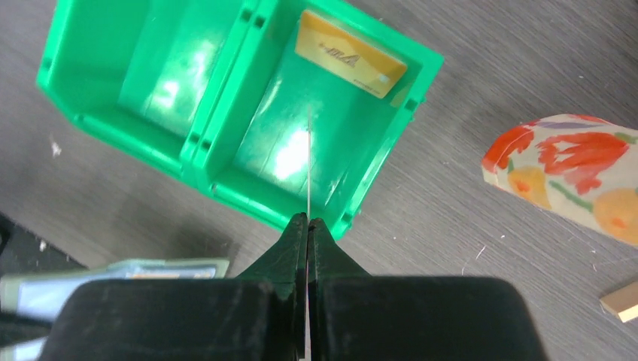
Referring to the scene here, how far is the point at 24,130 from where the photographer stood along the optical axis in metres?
0.32

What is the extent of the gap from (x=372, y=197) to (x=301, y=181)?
69 mm

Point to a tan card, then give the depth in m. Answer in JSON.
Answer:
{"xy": [349, 56], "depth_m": 0.252}

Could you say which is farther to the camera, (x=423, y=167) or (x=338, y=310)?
(x=423, y=167)

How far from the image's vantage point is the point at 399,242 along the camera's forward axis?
32.1cm

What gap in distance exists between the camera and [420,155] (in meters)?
0.30

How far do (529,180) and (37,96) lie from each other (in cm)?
41.2

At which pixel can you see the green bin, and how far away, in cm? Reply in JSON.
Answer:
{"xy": [113, 129], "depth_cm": 26.8}

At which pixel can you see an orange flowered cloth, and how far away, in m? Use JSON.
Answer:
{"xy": [572, 165], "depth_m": 0.156}

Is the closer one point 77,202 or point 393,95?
point 393,95

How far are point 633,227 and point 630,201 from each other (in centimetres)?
1.0

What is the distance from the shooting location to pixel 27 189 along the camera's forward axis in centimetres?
33.3

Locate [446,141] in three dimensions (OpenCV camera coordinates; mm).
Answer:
(119, -40, 294)

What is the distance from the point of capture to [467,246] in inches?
12.47

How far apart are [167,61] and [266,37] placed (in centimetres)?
12.6

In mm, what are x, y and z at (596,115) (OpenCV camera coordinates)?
(245, -60, 280)

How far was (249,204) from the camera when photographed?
27.5 cm

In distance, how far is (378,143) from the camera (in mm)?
224

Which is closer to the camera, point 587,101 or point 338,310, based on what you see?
point 338,310

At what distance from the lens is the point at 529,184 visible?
175mm
